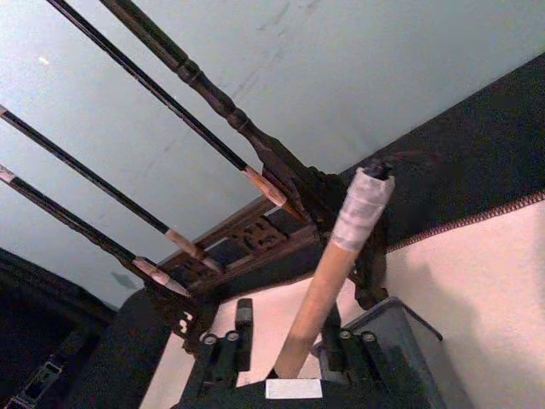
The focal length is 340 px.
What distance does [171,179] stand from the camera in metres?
0.529

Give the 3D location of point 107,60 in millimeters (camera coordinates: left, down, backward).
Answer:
(197, -174, -402)

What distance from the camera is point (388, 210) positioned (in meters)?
0.308

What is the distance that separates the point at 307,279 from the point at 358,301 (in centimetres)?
9.6

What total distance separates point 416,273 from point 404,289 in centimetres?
1.4

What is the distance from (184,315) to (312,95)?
11.83 inches

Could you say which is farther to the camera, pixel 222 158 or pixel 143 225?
pixel 143 225

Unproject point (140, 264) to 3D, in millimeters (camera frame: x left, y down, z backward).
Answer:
(141, 65, -363)

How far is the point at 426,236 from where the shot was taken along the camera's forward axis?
0.250 meters

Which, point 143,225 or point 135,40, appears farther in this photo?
point 143,225

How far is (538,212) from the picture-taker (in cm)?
19.7

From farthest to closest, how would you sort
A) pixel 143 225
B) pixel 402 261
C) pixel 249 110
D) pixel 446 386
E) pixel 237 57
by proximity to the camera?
pixel 143 225
pixel 249 110
pixel 237 57
pixel 402 261
pixel 446 386

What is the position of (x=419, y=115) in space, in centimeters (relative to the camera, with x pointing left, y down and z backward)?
(-15.8, -9.5, -35.3)

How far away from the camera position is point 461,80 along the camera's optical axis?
319 millimetres

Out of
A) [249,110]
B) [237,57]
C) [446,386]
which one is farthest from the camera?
[249,110]

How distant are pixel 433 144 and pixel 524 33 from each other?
111 mm

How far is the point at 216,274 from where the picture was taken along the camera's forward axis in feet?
1.173

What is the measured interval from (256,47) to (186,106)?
124mm

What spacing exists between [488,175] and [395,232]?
8.1cm

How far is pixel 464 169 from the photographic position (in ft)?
0.880

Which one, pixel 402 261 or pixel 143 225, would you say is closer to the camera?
pixel 402 261

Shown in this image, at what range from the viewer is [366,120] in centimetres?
37.3

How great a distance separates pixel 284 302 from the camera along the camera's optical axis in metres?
0.338
